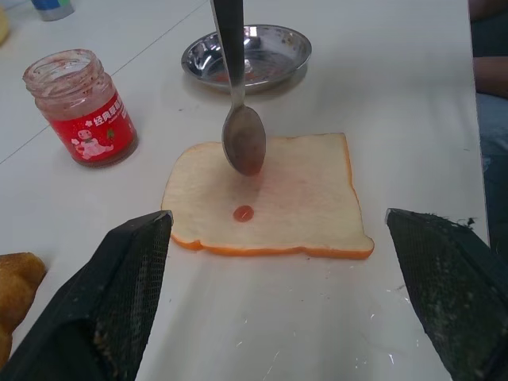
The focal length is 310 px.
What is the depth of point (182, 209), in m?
0.211
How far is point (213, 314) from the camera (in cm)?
17.3
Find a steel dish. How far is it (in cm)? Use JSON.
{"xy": [274, 60], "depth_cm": 35.7}
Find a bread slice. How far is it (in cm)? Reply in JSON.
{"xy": [285, 202], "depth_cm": 20.9}
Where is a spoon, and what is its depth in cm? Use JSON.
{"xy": [242, 135], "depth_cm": 17.1}
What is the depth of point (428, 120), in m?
0.264
